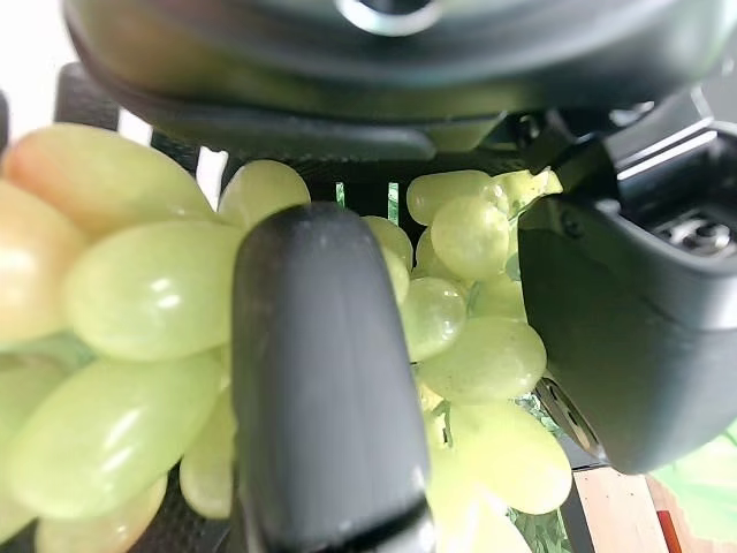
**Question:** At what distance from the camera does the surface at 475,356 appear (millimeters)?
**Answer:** It's roughly 82 mm from the lens.

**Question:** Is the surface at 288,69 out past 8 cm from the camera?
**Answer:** No.

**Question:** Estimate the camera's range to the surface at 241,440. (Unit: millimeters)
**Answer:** I'd say 48 mm.

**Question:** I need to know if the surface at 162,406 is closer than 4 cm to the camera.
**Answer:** No.

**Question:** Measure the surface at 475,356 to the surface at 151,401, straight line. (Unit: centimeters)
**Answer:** I'd say 6.9 cm.

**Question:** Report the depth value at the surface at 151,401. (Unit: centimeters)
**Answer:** Maybe 6.9 cm.

